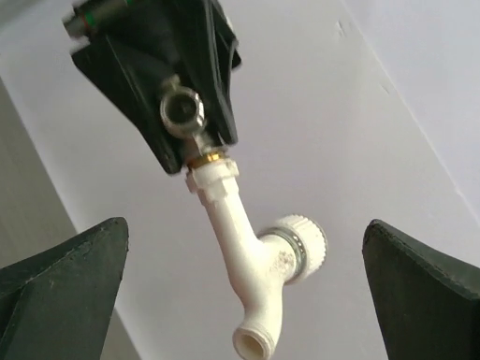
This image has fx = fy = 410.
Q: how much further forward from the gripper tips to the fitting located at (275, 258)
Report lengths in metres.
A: 0.018 m.
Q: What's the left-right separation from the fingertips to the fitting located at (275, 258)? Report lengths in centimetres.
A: Something like 1.6 cm to the right.
